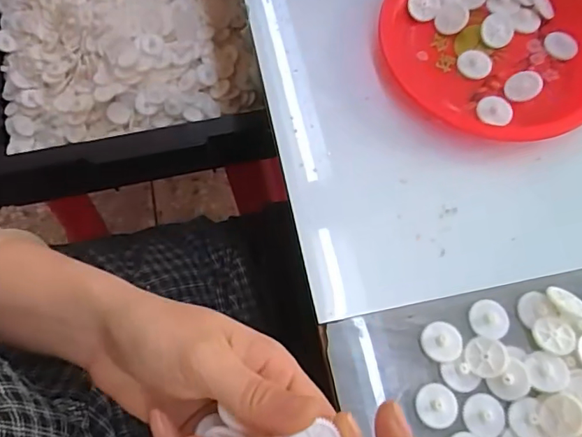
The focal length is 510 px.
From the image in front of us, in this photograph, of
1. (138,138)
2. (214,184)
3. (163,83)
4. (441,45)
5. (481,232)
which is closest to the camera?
(481,232)

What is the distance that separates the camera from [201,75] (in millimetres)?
495

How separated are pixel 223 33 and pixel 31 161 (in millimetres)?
228

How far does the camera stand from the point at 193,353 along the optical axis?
21.6cm

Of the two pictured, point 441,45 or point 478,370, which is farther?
point 441,45

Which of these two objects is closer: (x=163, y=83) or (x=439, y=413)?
(x=439, y=413)

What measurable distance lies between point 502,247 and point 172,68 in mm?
343

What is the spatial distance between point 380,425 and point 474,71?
9.67 inches

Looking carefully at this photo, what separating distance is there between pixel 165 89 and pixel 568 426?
1.372 ft

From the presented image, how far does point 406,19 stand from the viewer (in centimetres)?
35.9

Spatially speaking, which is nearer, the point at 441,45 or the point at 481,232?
the point at 481,232

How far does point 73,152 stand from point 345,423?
32.3cm

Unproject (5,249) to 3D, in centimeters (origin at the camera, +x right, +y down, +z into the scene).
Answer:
(-15.2, 1.6, 27.2)

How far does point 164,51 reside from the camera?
0.490m

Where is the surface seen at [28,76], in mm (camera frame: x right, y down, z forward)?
(-276, -149, 539)

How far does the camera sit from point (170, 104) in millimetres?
488

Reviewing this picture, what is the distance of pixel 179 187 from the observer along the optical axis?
114.1cm

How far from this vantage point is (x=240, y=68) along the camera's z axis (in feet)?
1.679

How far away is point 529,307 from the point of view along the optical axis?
0.935 ft

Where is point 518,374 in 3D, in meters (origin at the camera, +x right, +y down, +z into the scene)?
(0.118, 0.081, 0.266)

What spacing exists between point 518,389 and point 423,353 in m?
0.050

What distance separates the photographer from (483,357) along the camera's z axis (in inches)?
10.63

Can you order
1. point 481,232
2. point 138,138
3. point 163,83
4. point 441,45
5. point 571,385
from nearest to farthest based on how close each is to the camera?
point 571,385 → point 481,232 → point 441,45 → point 138,138 → point 163,83
